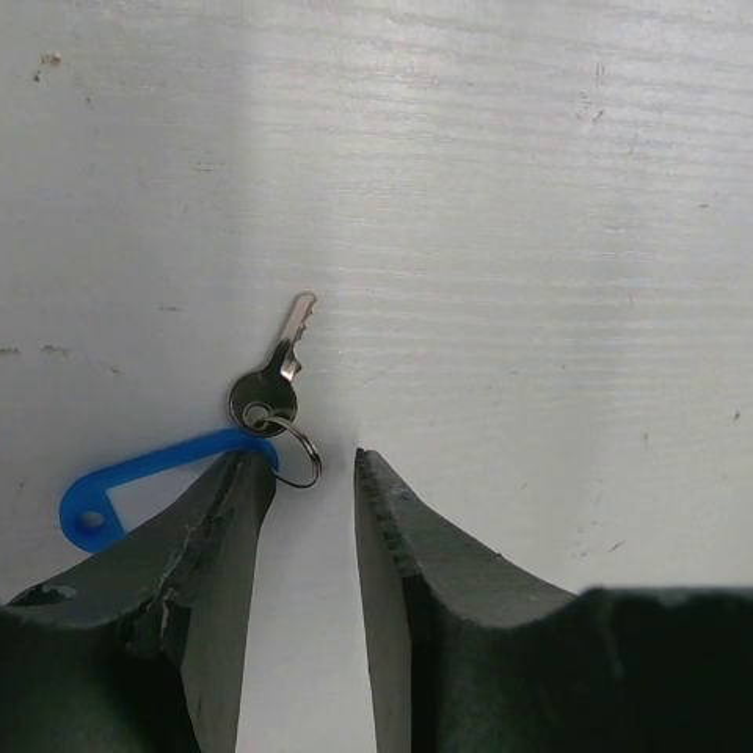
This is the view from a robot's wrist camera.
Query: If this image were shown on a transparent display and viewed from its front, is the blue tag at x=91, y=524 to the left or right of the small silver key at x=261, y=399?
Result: Left
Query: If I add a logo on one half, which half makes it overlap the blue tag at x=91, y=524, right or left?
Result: Left
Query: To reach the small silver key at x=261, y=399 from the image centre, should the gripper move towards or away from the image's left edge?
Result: Towards
